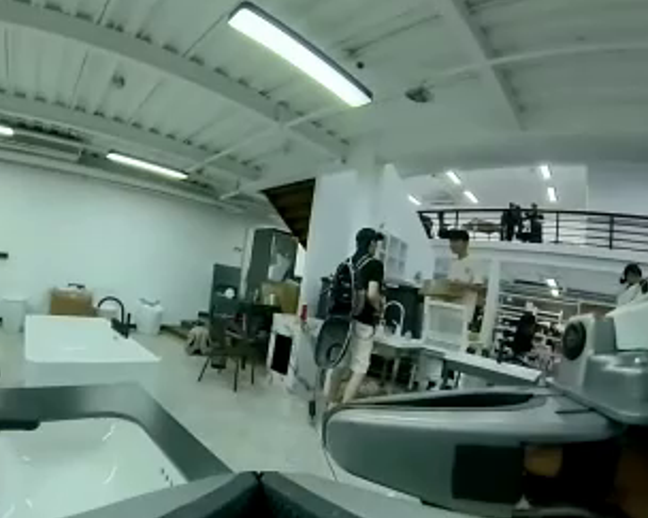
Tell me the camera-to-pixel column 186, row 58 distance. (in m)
2.61
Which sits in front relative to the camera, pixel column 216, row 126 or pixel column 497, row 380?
pixel column 497, row 380
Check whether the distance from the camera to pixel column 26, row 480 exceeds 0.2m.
yep
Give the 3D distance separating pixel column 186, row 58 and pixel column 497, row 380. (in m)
3.92
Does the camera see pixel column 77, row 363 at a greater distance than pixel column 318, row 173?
nope
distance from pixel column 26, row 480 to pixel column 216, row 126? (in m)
4.25
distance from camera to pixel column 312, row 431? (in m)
2.60
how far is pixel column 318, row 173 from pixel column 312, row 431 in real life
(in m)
3.24
